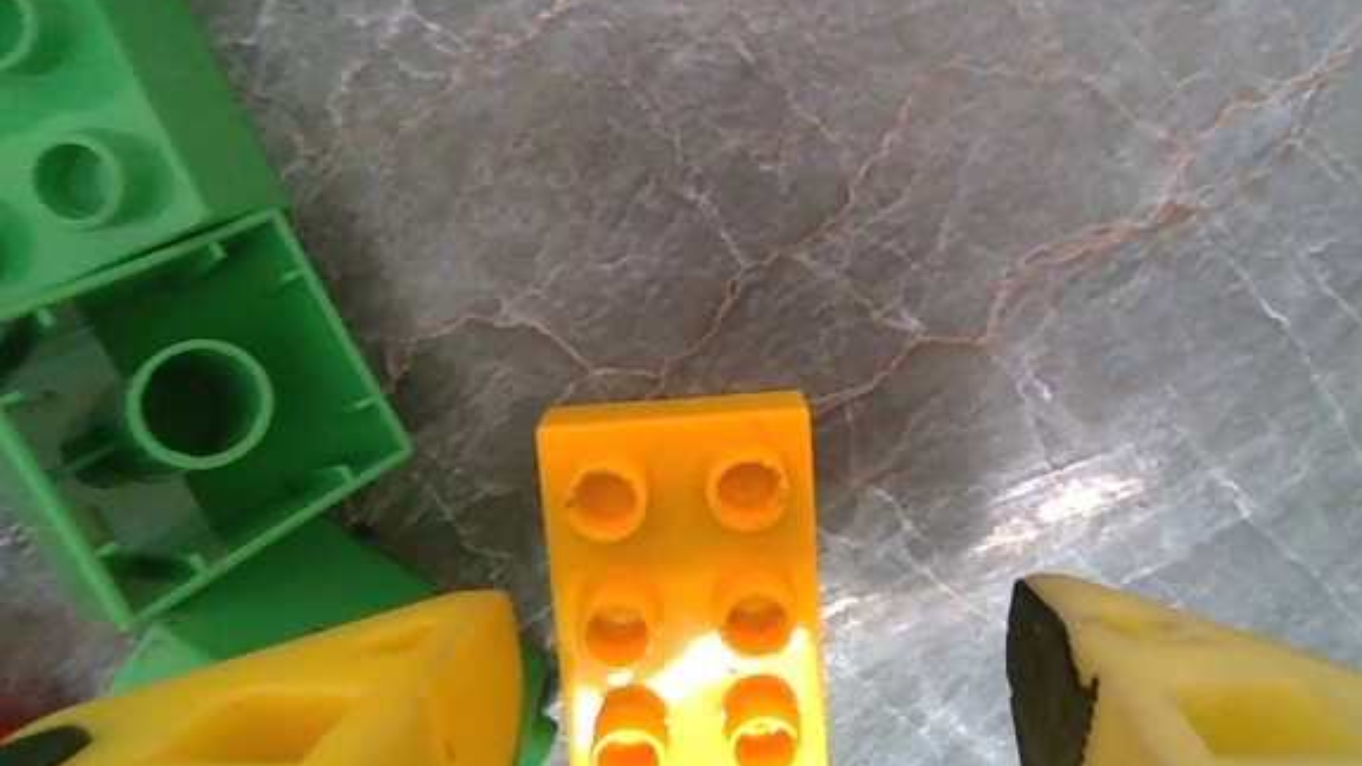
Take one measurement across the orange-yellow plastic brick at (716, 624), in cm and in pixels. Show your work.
Actual size ≈ 3.0 cm
Edge pixels: (557, 632), (818, 619)
Apparent size = √((818 - 557)² + (632 - 619)²) = 261 px
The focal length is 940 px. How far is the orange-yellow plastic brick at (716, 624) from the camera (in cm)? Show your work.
Depth = focal length · actual size / apparent size = 940 · 3.0 / 261 = 10.8 cm
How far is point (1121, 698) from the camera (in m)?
0.067
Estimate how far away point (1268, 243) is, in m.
0.118
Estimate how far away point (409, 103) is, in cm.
11.0
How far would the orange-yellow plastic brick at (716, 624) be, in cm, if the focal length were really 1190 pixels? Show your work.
Depth = focal length · actual size / apparent size = 1190 · 3.0 / 261 = 13.7 cm
